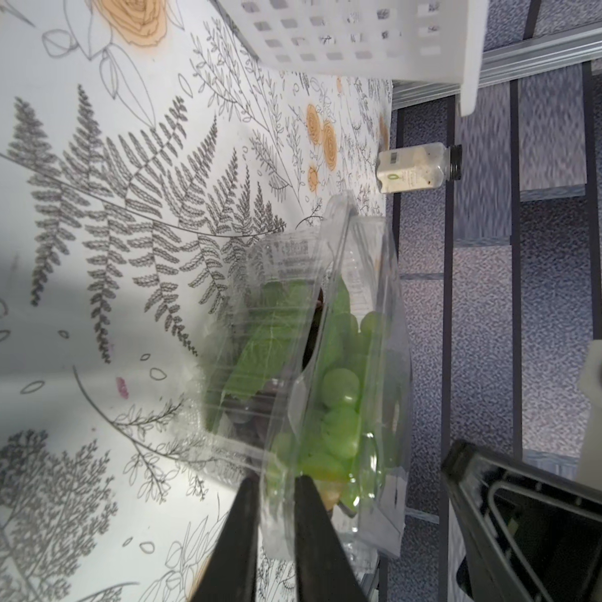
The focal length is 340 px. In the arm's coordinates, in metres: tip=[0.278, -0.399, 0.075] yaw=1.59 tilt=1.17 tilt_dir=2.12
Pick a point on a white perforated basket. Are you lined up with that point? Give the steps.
White perforated basket: at (419, 40)
Spot straight below the gripper: (133, 453)
Gap right in the picture ≈ 0.057 m
Gap up in the picture ≈ 0.145 m
Picture right, in the arm's axes = (cos(yaw), sin(yaw)) = (cos(1.59), sin(1.59)) = (-0.019, 1.000)
Picture up, in the arm's axes = (-sin(yaw), cos(yaw)) = (-1.000, -0.019)
Move = gap right × picture right + gap up × picture up = 0.057 × (-0.019, 1.000) + 0.145 × (-1.000, -0.019) = (-0.146, 0.054) m
Goal = tip + move = (0.278, -0.399) + (-0.146, 0.054) = (0.132, -0.345) m
Distance to move = √((-0.146)² + 0.054²) = 0.156 m
Lined up (within 0.02 m)? 0.156 ≥ 0.02, so no
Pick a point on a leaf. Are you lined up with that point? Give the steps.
Leaf: at (61, 44)
Spot straight below the gripper: (133, 453)
Gap right in the picture ≈ -0.028 m
Gap up in the picture ≈ 0.118 m
Picture right, in the arm's axes = (cos(yaw), sin(yaw)) = (cos(1.59), sin(1.59)) = (-0.019, 1.000)
Picture up, in the arm's axes = (-sin(yaw), cos(yaw)) = (-1.000, -0.019)
Move = gap right × picture right + gap up × picture up = -0.028 × (-0.019, 1.000) + 0.118 × (-1.000, -0.019) = (-0.117, -0.030) m
Goal = tip + move = (0.278, -0.399) + (-0.117, -0.030) = (0.161, -0.429) m
Distance to move = √((-0.117)² + (-0.030)²) = 0.121 m
Lined up (within 0.02 m)? 0.121 ≥ 0.02, so no
